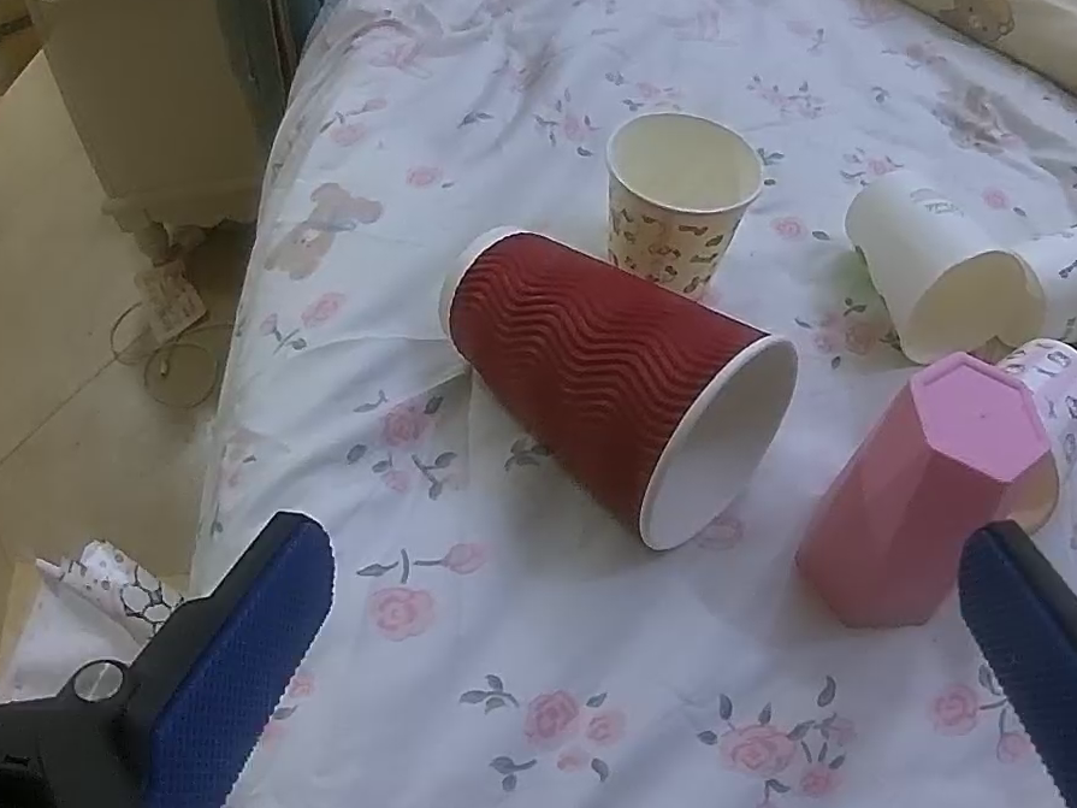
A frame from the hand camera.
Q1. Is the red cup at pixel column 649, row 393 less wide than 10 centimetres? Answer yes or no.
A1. Yes.

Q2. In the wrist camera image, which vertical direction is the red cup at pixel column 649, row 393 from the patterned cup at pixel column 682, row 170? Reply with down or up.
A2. down

